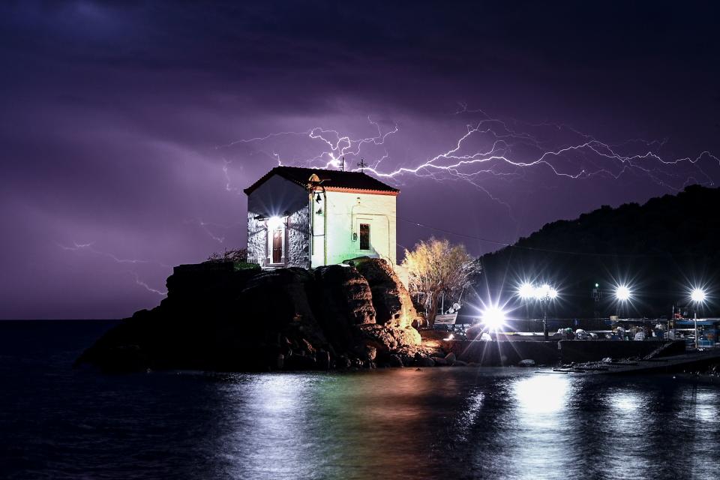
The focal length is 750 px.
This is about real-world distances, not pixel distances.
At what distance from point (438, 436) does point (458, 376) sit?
19907 millimetres

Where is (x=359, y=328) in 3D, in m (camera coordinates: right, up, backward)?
(-0.02, -5.73, -48.91)

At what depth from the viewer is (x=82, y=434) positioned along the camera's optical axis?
27859 mm

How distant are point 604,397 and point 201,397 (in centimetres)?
1886

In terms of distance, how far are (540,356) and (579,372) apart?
6241 millimetres

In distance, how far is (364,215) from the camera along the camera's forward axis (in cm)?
5353

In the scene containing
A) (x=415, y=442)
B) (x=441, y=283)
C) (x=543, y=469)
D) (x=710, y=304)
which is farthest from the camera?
(x=710, y=304)

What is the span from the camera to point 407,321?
168ft

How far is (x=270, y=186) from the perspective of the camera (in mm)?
56438

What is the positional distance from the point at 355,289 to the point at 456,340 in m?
9.25

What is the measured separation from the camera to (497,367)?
166ft

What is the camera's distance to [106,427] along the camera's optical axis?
95.8 ft

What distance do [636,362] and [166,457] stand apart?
31.0 metres

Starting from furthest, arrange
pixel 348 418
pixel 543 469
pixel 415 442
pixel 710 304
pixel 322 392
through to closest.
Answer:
pixel 710 304, pixel 322 392, pixel 348 418, pixel 415 442, pixel 543 469

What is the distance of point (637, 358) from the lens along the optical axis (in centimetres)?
4697

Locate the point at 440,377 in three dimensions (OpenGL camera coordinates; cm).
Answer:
(463, -791, -4325)

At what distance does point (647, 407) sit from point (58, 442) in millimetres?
23060

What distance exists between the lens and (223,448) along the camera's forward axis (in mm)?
23469

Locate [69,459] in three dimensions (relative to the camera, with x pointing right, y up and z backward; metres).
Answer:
(-8.97, -6.77, -23.22)

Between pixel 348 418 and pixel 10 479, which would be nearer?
pixel 10 479

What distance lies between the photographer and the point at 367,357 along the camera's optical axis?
159 ft

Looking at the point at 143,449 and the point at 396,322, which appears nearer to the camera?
the point at 143,449

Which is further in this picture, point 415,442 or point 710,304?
point 710,304
